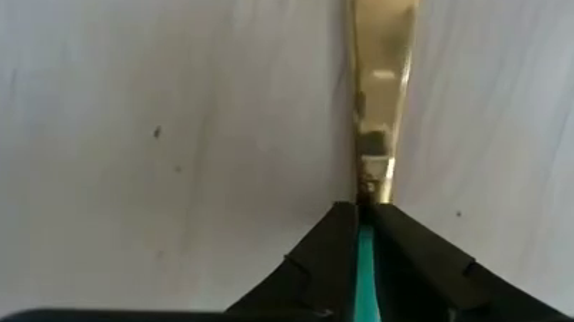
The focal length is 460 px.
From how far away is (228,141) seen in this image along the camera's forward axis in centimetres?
10.0

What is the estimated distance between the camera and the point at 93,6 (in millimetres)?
89

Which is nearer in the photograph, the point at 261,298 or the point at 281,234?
the point at 261,298

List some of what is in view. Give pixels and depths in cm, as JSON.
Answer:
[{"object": "gold blade", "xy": [386, 14], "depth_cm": 10.0}]

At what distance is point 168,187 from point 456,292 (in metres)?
0.062

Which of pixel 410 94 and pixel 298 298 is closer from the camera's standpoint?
pixel 298 298

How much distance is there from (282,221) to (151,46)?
47 millimetres

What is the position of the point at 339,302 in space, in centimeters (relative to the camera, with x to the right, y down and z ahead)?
(0.7, 2.0, 6.4)

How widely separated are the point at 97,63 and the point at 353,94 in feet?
0.176

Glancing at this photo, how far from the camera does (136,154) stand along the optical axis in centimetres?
9.6

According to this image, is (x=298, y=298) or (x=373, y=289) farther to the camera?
(x=373, y=289)

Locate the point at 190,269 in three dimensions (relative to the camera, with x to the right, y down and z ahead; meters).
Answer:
(-0.021, 0.024, 0.103)

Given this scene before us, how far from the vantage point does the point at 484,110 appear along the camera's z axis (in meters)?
0.113

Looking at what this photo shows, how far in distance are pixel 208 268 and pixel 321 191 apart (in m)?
0.030

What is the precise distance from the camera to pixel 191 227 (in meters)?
0.102

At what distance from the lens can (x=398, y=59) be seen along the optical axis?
0.102 metres

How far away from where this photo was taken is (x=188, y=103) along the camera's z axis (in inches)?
3.80

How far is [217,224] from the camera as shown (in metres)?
0.103
